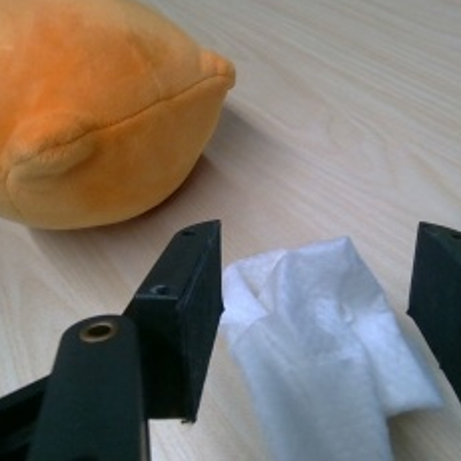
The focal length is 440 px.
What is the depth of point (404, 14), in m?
0.315
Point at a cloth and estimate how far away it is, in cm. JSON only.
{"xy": [336, 374], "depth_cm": 12.3}
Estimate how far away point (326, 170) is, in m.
0.227
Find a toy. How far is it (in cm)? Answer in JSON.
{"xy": [58, 92], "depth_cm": 15.5}
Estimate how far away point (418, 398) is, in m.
0.127
